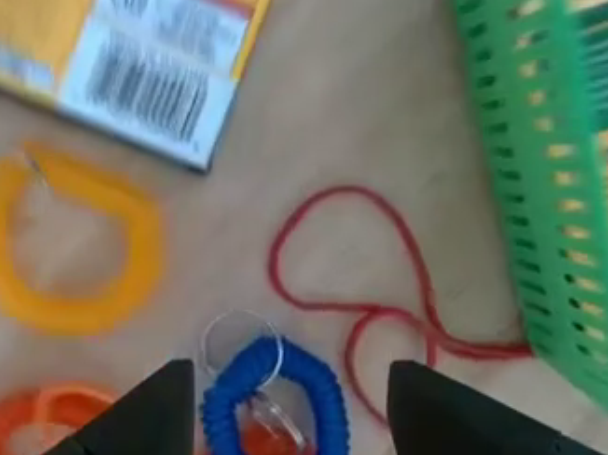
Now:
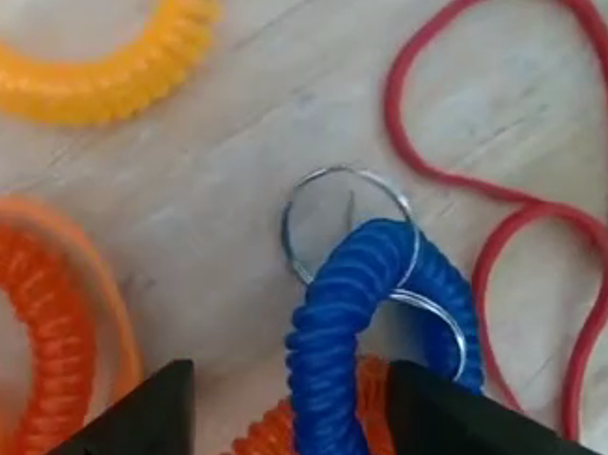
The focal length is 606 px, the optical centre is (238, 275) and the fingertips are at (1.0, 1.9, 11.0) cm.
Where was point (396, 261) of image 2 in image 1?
[270, 360]
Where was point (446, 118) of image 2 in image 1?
[308, 272]
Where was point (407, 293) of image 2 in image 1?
[280, 377]
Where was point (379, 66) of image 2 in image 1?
[262, 253]
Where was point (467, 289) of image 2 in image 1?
[328, 368]
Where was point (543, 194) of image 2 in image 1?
[378, 301]
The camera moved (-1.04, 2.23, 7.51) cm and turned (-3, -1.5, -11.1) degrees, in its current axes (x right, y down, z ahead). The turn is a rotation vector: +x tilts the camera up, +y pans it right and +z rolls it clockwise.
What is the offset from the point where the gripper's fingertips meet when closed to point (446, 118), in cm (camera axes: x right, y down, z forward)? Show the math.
Match in image 1: (308, 272)
Lens distortion: small
Without the rotation = (308, 272) rotated by (3, 1.5, 11.1) degrees = (326, 256)
Parallax in y = 256 - 118 = 138 px
Pixels from centre = 256 - 275 = -19 px
Depth = (focal length * move down - pixels from centre * move ahead) / parallax = (606 * 2.23 - (-19) * 7.51) / 138 = (1351.38 - (-142.69)) / 138 = 1494.07 / 138 = 10.8 cm
Right of the camera = (x - centre x) * depth / focal length = (446 - 238) * 10.8 / 606 = 3.7 cm
Down from the camera = (y - centre y) * depth / focal length = (118 - 275) * 10.8 / 606 = -2.8 cm
From the fingertips = (right, down, depth) - fingertips = (3.7, -2.8, 10.8) - (1.0, 1.9, 11.0) = (2.7, -4.7, -0.2) cm
Would the fingertips close on that exact spot? no
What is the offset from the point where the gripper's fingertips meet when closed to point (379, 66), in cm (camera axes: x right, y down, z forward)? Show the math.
Match in image 1: (262, 253)
Lens distortion: small
Without the rotation = (262, 253) rotated by (3, 1.5, 11.1) degrees = (285, 228)
Parallax in y = 228 - 66 = 162 px
Pixels from centre = 228 - 275 = -47 px
Depth = (focal length * move down - pixels from centre * move ahead) / parallax = (606 * 2.23 - (-47) * 7.51) / 162 = (1351.38 - (-352.97)) / 162 = 1704.35 / 162 = 10.5 cm
Right of the camera = (x - centre x) * depth / focal length = (379 - 238) * 10.5 / 606 = 2.4 cm
Down from the camera = (y - centre y) * depth / focal length = (66 - 275) * 10.5 / 606 = -3.6 cm
From the fingertips = (right, down, depth) - fingertips = (2.4, -3.6, 10.5) - (1.0, 1.9, 11.0) = (1.4, -5.5, -0.5) cm
Would the fingertips close on that exact spot? no
